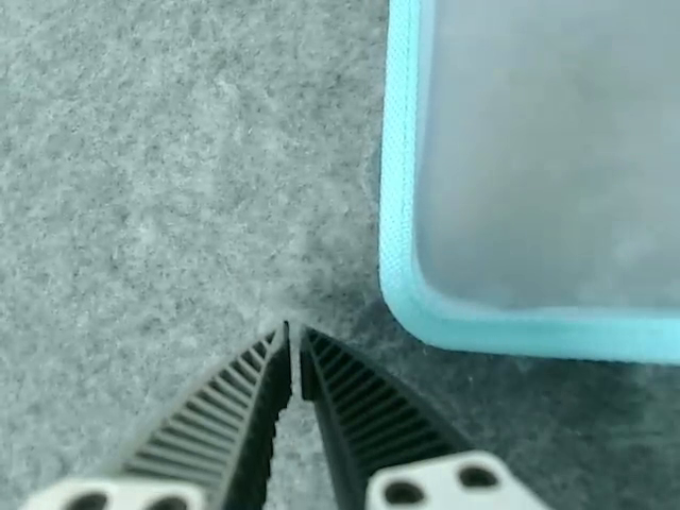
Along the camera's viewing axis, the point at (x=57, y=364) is 18.2 centimeters out.
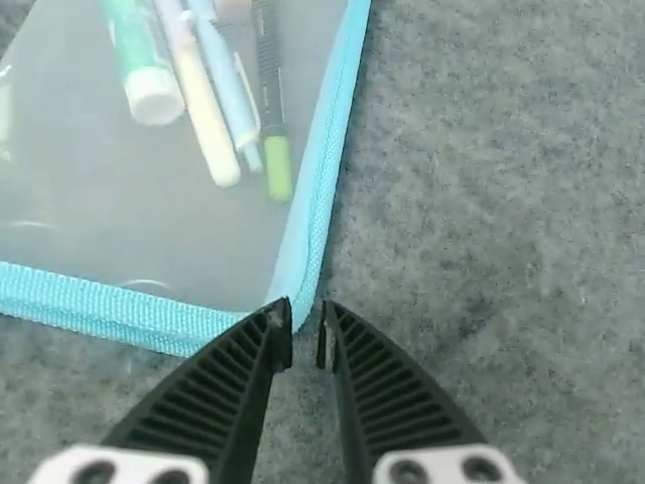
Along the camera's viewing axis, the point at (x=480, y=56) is 23.8 centimeters out.
